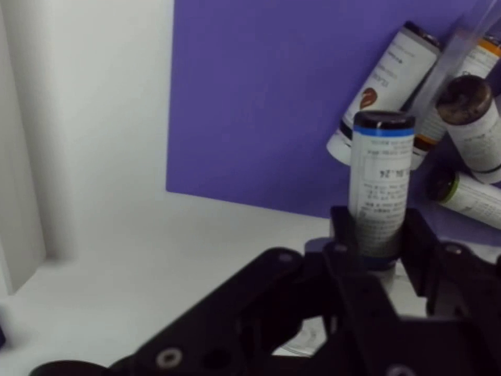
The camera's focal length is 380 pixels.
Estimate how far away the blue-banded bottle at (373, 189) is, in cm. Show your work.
Physical span ≈ 2.3 cm
Endpoints: (349, 187), (408, 193)
Apparent span = √((408 - 349)² + (193 - 187)²) = 59 px
Distance from the camera = focal length × physical span / apparent span = 380 × 2.3 / 59 = 14.8 cm
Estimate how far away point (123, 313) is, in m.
0.309
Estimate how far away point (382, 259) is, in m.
0.158
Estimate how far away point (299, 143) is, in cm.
23.3
